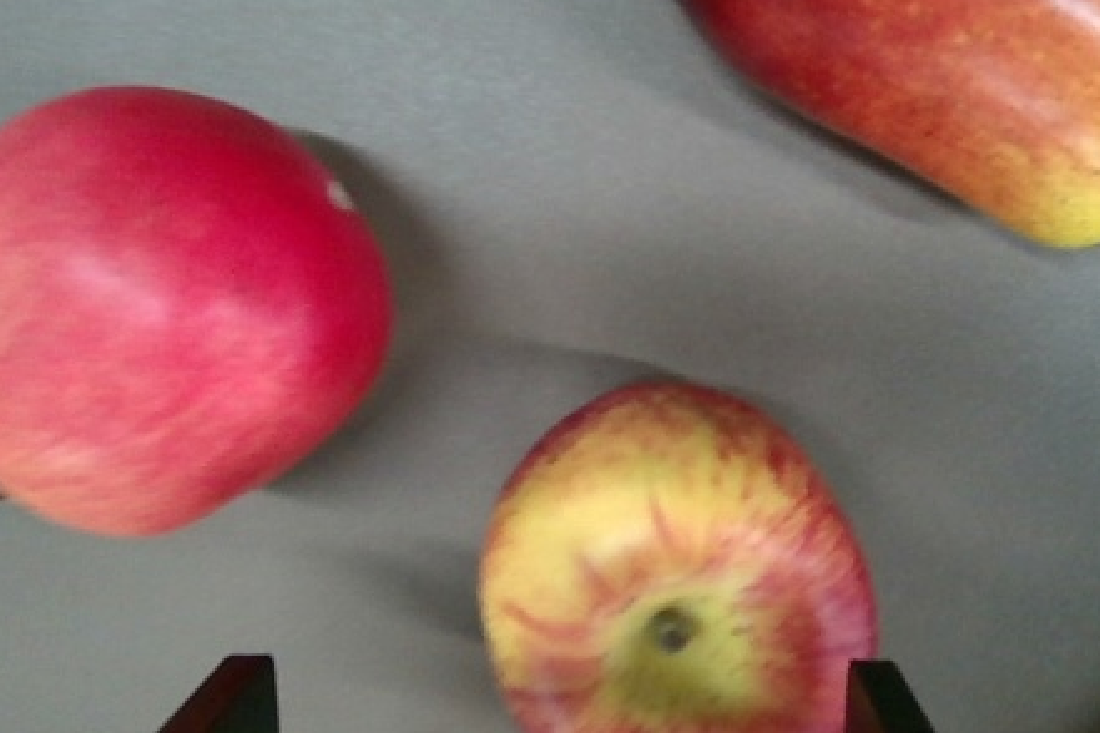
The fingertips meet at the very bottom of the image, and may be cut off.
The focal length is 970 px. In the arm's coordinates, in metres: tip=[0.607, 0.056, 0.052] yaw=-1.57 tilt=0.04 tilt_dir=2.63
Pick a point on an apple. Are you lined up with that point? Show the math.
Apple: pixel (674, 632)
Going straight down, the gripper lands at: (560, 712)
Error right in the picture: about 0.019 m
Error up in the picture: about 0.015 m
Picture right, in the arm's axes = (cos(yaw), sin(yaw)) = (cos(-1.57), sin(-1.57)) = (0.001, -1.000)
Picture up, in the arm's axes = (-sin(yaw), cos(yaw)) = (1.000, 0.001)
Move = error right * picture right + error up * picture up = 0.019 * (0.001, -1.000) + 0.015 * (1.000, 0.001) = (0.015, -0.019) m
Target = tip + move = (0.607, 0.056) + (0.015, -0.019) = (0.622, 0.037) m
Distance to move = sqrt(0.015^2 + (-0.019)^2) = 0.024 m
Lined up (within 0.02 m)? 0.024 >= 0.02, so no
